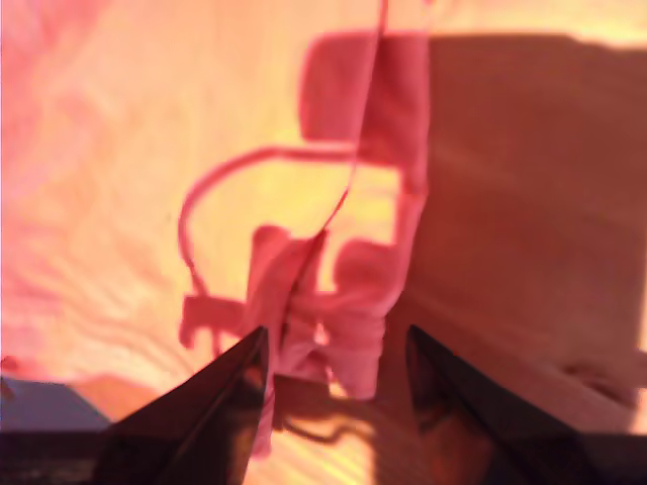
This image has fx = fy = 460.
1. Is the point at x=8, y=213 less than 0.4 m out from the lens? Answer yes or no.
Yes.
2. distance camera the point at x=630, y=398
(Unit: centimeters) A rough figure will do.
The depth is 14 cm.
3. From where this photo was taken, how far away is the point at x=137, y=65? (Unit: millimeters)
The depth is 172 mm.
